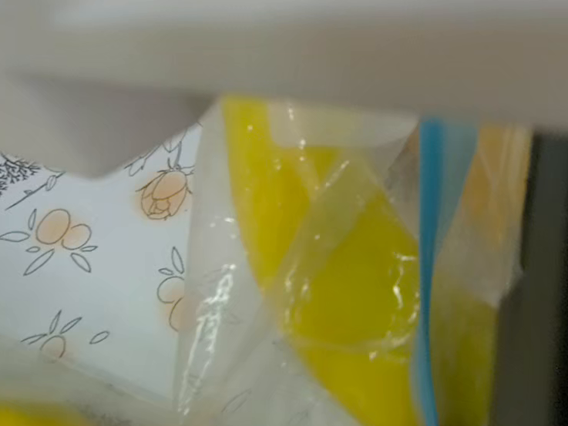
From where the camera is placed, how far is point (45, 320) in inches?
8.07

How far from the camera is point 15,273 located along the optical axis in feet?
0.704

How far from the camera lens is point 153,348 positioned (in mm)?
192

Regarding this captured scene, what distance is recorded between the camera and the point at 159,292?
199mm

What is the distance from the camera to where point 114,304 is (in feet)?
0.661

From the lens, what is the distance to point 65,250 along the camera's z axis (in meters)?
0.213

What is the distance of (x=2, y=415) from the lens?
0.169 meters

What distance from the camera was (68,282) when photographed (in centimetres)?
20.8
